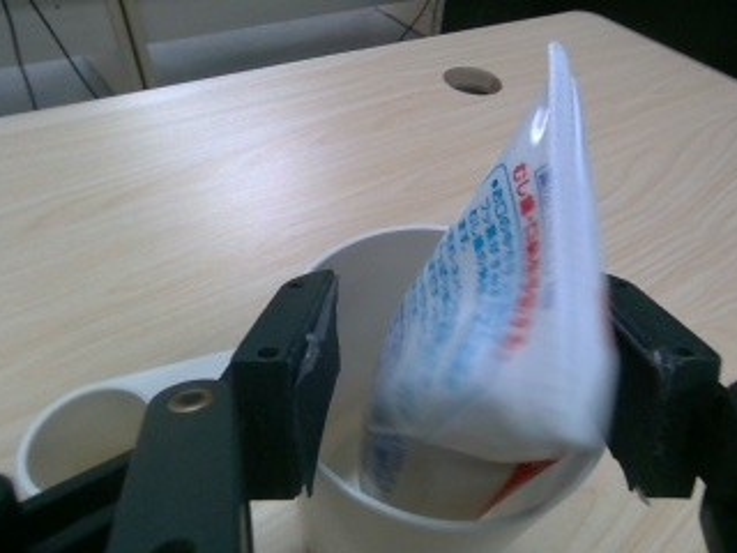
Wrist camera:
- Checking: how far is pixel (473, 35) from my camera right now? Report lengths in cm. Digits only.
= 46.5
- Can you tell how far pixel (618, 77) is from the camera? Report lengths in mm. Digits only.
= 430
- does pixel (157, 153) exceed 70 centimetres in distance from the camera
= No.
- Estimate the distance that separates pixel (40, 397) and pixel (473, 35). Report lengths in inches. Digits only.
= 17.4
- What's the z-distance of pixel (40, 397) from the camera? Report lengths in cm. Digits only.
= 19.9
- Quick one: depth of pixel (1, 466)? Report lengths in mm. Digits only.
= 181
